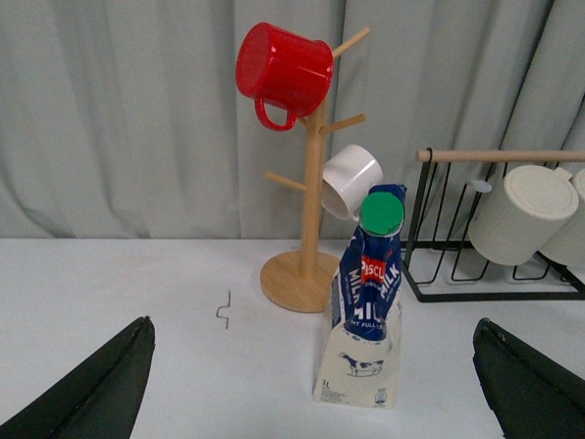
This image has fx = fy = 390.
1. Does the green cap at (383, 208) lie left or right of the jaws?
right
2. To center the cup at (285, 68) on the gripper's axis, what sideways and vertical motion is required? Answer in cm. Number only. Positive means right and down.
(0.4, -2.7)
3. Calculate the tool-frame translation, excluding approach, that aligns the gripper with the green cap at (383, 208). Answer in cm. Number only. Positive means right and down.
(7.1, 5.1)
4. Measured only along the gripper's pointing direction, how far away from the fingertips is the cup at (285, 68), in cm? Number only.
29.7
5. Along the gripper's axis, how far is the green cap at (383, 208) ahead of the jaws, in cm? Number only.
17.3
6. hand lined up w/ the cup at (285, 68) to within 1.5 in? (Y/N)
Y
